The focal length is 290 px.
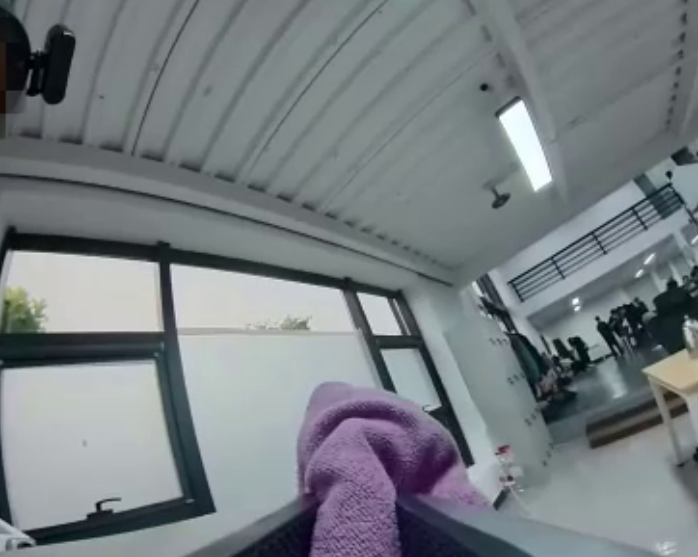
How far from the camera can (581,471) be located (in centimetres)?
182.6

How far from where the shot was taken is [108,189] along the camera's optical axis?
1.406 m

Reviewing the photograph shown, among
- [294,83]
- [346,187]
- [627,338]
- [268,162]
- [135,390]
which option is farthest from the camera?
[627,338]

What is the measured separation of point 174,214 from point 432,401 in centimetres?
278.3

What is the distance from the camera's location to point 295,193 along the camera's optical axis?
7.476 ft

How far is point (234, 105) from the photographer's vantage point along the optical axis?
155.9 cm

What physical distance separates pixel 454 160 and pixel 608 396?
349.2cm

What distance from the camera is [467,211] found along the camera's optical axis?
125.26 inches

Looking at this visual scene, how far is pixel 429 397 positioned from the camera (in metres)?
2.769

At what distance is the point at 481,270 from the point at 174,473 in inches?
167.43

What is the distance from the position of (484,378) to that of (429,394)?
0.602m

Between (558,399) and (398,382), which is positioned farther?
(558,399)

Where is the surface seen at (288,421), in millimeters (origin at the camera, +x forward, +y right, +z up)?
(1629, -386, -865)

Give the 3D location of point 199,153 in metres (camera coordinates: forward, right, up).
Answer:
(1.715, -0.907, 0.806)

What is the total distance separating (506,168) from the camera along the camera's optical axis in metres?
2.724

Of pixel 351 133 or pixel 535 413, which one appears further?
pixel 535 413

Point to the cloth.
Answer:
(355, 465)

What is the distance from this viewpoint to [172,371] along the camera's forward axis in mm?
1310
